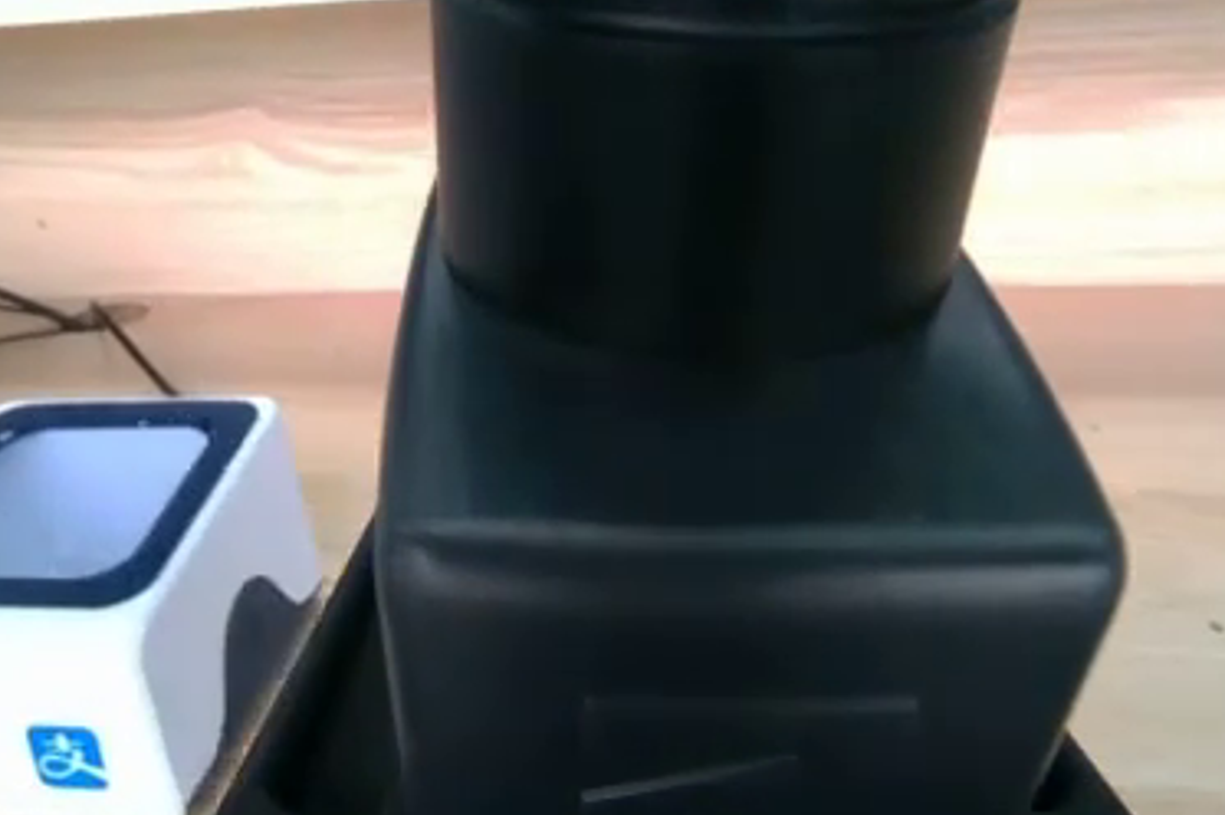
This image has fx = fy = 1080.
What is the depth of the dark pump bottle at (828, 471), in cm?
5.8
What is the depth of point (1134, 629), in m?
0.309
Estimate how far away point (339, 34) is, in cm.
53.4
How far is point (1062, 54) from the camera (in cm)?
46.4
